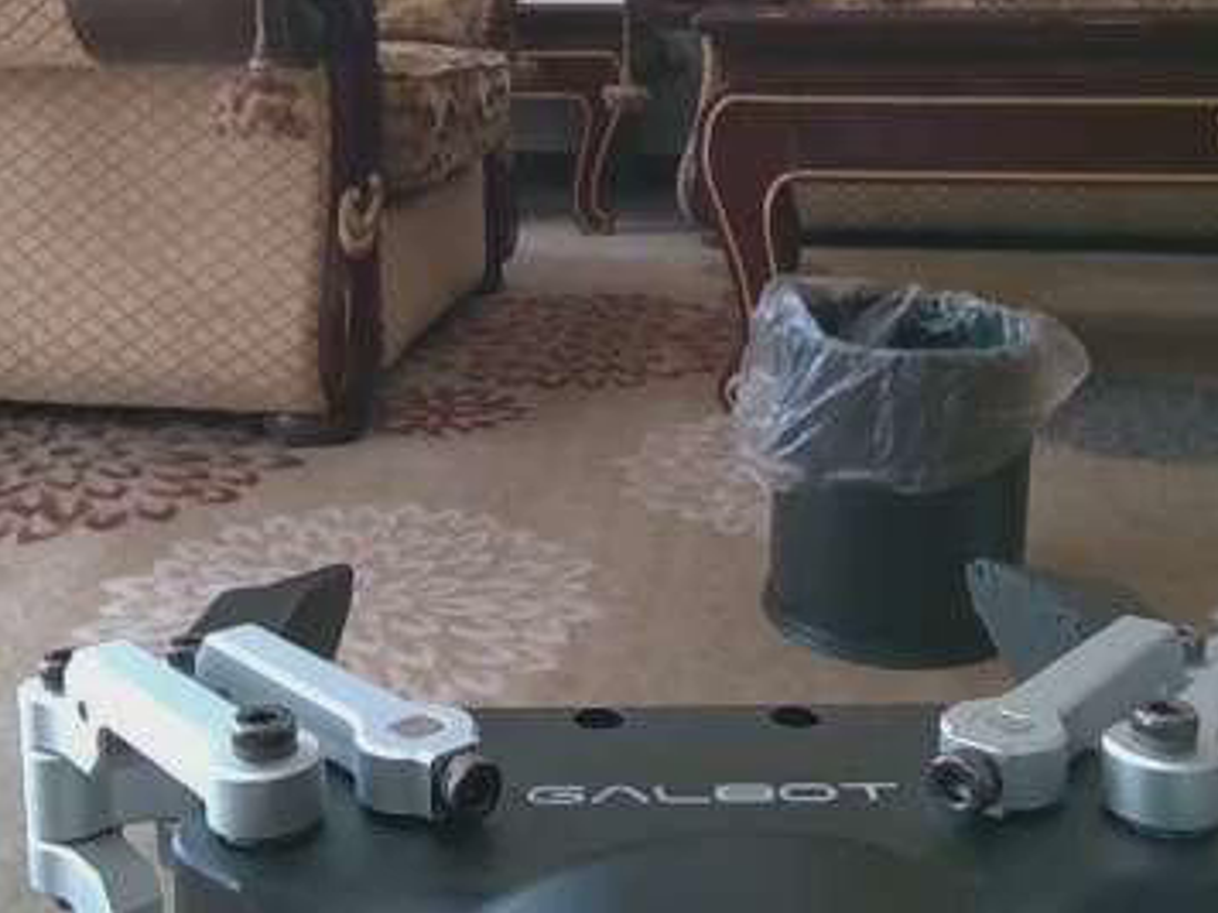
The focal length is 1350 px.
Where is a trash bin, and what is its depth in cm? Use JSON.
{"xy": [891, 401], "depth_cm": 105.0}
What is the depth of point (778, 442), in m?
1.084
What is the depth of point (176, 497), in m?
1.457
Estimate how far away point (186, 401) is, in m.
1.603
